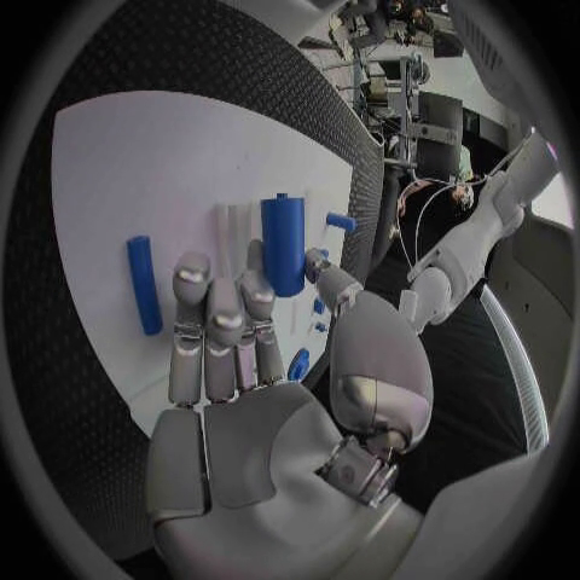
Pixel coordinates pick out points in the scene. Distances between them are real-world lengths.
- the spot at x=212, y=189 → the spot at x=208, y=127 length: 4 centimeters
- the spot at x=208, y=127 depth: 8 centimeters
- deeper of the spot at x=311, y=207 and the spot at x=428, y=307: the spot at x=428, y=307
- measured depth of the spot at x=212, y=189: 10 centimeters
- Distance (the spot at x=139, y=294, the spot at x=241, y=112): 13 centimeters
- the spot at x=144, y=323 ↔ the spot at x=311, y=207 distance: 19 centimeters
